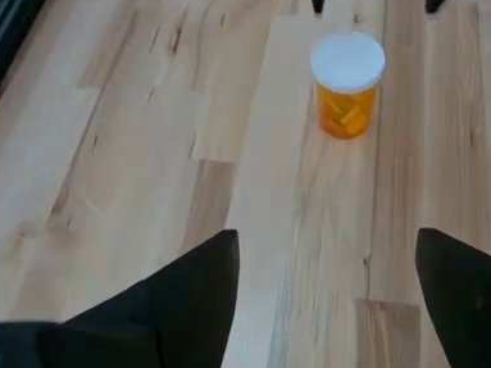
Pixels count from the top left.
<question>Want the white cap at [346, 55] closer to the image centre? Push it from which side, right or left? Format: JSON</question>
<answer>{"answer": "right"}</answer>
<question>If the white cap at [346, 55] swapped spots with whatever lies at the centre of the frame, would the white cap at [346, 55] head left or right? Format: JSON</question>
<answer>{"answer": "left"}</answer>
